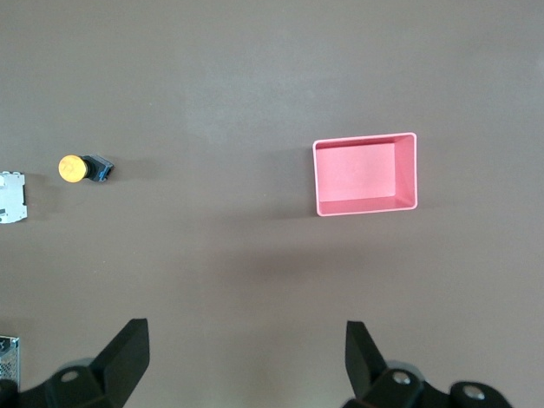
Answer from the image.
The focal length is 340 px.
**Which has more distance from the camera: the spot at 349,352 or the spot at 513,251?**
The spot at 513,251.

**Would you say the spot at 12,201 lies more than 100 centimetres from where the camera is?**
No.

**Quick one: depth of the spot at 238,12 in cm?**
Roughly 50.6 centimetres.

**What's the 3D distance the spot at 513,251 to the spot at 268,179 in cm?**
Roughly 42.3 centimetres.

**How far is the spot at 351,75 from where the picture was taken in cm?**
Roughly 51.6 centimetres.

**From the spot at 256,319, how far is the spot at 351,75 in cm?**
Roughly 43.2 centimetres.

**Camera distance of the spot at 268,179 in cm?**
Roughly 54.6 centimetres.

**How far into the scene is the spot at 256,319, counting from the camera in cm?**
Roughly 58.5 centimetres.

